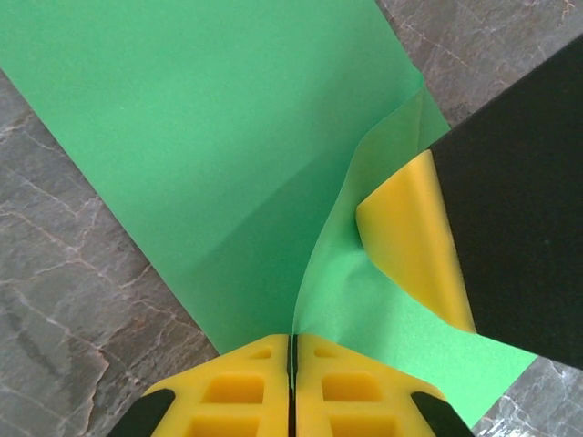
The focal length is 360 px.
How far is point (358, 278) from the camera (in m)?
0.101
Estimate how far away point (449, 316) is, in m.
0.068
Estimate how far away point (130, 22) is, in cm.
8.8
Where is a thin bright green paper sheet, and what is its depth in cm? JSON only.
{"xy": [213, 118], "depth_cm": 9.3}
